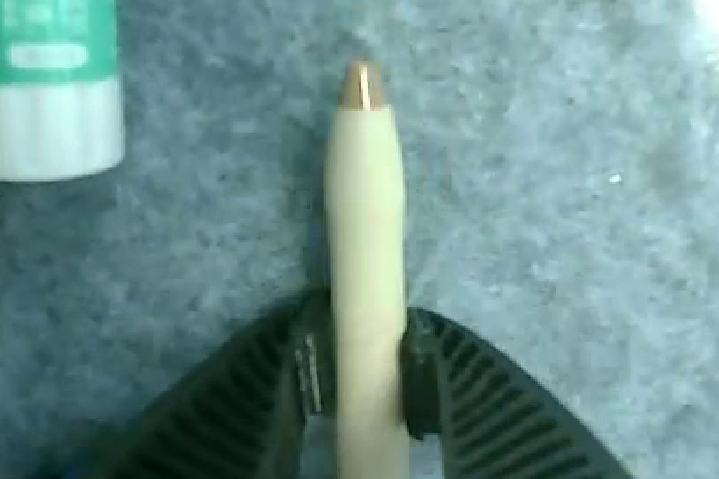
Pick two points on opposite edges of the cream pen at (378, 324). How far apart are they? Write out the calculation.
Actual size ≈ 1.0 cm
Opposite edges: (333, 325), (405, 324)
Size in pixels = √((405 - 333)² + (325 - 324)²) = 72 px
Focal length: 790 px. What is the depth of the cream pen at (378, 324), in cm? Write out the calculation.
Depth = focal length × actual size / size in pixels = 790 × 1.0 / 72 = 11.0 cm
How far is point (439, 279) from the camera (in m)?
0.12
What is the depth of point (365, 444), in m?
0.11
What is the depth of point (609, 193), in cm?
12.0
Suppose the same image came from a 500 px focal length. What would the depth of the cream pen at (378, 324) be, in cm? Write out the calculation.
Depth = focal length × actual size / size in pixels = 500 × 1.0 / 72 = 6.9 cm
